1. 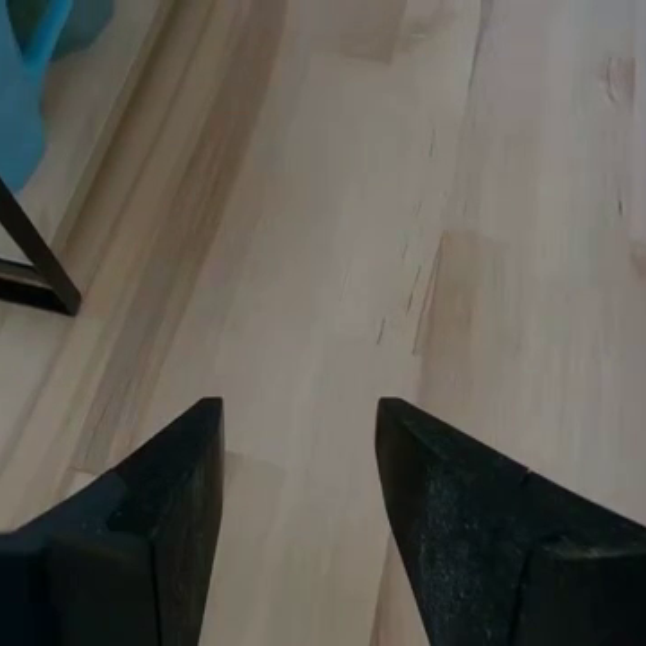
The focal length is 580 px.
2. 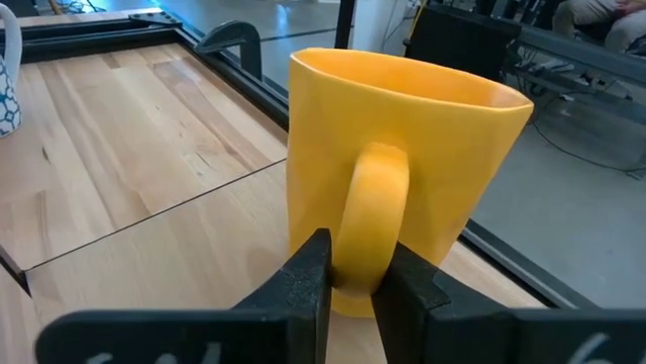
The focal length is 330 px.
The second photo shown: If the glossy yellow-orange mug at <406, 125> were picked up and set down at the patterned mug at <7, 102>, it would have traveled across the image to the left.
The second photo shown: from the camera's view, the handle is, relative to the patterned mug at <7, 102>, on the right.
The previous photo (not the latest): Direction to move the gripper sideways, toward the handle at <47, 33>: left.
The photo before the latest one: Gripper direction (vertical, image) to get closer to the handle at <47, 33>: up.
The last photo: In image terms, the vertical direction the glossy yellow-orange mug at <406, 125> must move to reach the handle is down.
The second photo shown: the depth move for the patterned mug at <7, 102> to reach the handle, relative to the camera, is closer
